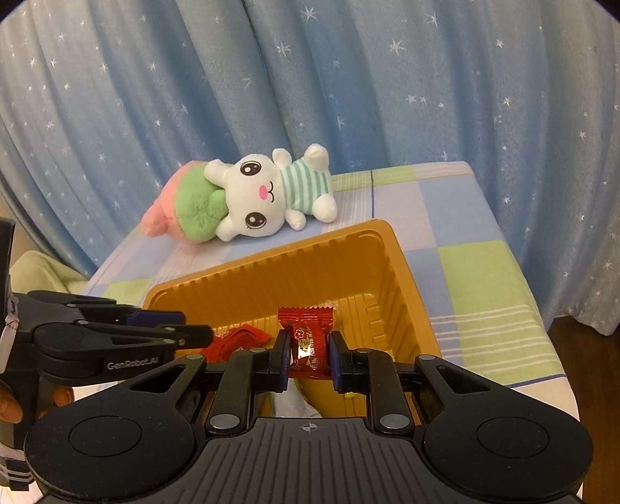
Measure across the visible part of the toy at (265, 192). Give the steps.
True size ≈ 15.5 cm
Edge pixels: (225, 199), (330, 182)
Apparent size = √((330 - 225)² + (199 - 182)²) = 106 px
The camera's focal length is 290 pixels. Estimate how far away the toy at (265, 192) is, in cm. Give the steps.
Depth = focal length × true size / apparent size = 290 × 15.5 / 106 = 42.4 cm
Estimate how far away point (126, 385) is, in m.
0.06
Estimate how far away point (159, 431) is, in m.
0.05
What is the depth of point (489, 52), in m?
0.36
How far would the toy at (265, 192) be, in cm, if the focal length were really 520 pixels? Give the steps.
Depth = focal length × true size / apparent size = 520 × 15.5 / 106 = 76.0 cm
